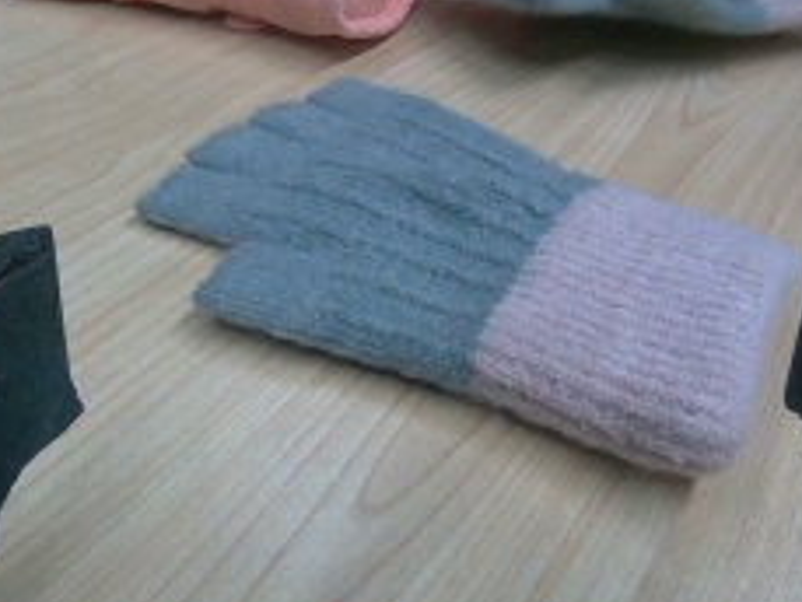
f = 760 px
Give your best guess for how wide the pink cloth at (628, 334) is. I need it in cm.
4.9 centimeters
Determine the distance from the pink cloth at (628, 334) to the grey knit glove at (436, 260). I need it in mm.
46 millimeters
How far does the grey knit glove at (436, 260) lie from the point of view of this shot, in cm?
17.7 centimeters
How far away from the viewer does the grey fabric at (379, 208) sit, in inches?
7.7 inches
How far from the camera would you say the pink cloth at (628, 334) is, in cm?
15.2 centimeters
